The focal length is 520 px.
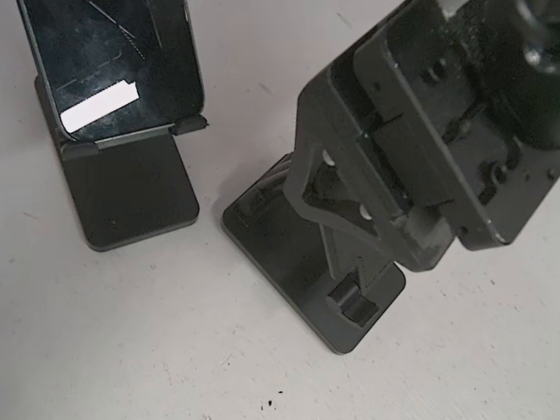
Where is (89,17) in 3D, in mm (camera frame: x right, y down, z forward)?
(-87, -82, 247)

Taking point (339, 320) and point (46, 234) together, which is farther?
point (339, 320)

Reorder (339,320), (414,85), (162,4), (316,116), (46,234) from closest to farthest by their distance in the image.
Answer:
(414,85) < (316,116) < (162,4) < (46,234) < (339,320)

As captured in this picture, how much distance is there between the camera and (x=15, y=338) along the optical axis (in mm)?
278

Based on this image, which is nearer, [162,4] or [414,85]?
[414,85]

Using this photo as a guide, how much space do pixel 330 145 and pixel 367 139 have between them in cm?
1.4

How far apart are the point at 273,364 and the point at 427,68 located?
21.4 centimetres

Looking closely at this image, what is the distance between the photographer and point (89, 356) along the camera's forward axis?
0.933ft

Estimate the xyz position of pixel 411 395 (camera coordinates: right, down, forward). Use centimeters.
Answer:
(8.6, 11.4, 32.9)

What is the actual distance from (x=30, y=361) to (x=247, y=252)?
13.8 cm

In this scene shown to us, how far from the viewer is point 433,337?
13.75 inches

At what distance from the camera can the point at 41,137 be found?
326mm

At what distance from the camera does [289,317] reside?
32.6 centimetres

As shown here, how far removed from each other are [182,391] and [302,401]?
0.238ft

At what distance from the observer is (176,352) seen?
11.76 inches

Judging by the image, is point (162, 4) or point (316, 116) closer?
point (316, 116)

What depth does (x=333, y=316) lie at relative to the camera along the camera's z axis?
32.7 cm

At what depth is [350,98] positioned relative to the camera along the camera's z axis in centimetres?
15.3

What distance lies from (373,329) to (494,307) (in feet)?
0.32

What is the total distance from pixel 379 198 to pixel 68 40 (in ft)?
0.55

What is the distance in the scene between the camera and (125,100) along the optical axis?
0.26 meters

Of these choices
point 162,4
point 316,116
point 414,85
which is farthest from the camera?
point 162,4

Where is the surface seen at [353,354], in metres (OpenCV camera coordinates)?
(0.048, 0.089, 0.329)
